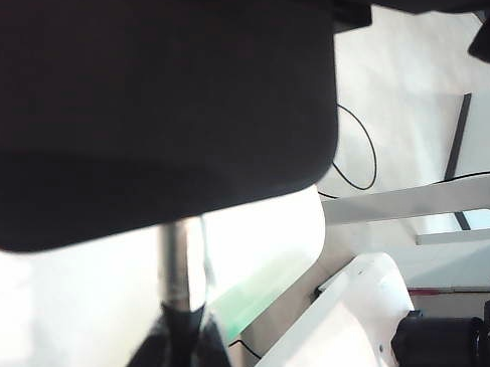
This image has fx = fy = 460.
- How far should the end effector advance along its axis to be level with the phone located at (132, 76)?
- Approximately 1.3 cm.
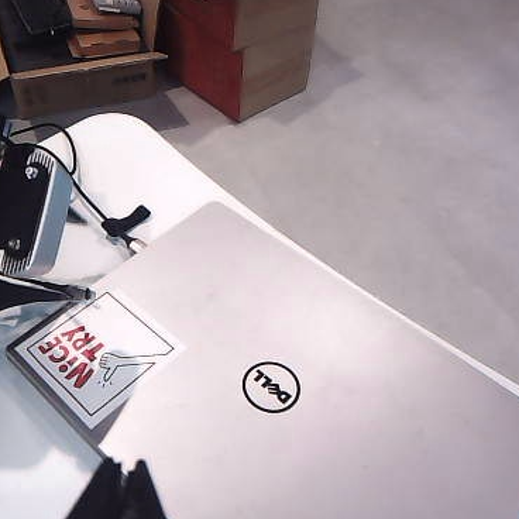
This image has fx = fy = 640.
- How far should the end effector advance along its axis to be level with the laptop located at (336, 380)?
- Approximately 27.2 cm.
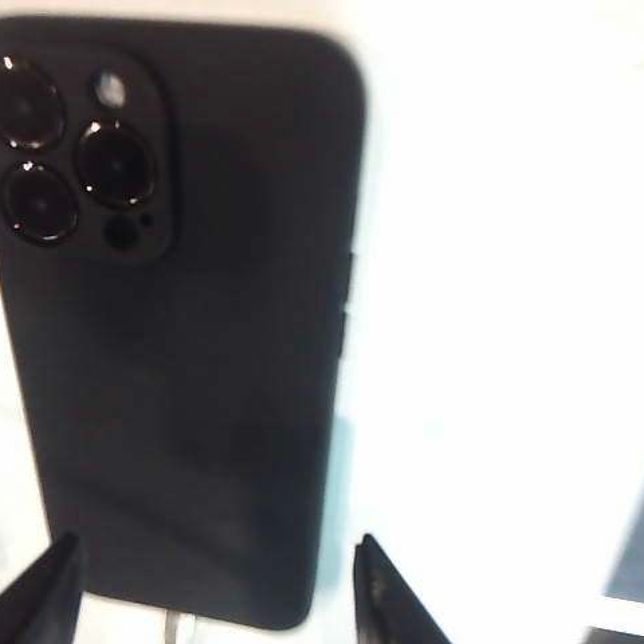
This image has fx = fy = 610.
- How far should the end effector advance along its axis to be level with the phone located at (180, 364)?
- Approximately 4.8 cm.
